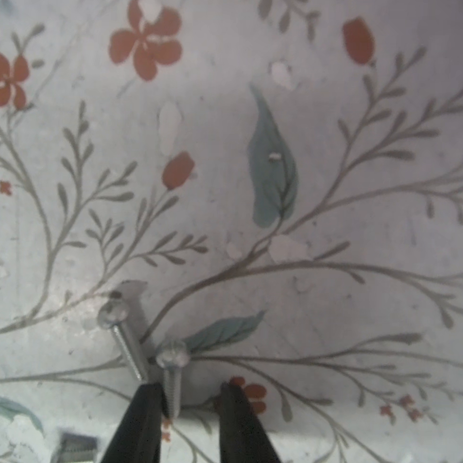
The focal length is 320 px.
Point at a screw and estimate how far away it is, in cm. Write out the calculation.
Pixel: (115, 310)
Opposite edges: (108, 300), (134, 376)
Size in pixels = sqrt((134 - 108)**2 + (376 - 300)**2) = 80 px
True size ~ 2.3 cm
Depth = focal length * true size / size in pixels = 320 * 2.3 / 80 = 9.2 cm
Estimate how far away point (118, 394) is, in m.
0.10
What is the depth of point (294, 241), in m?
0.09
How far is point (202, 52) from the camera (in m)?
0.07
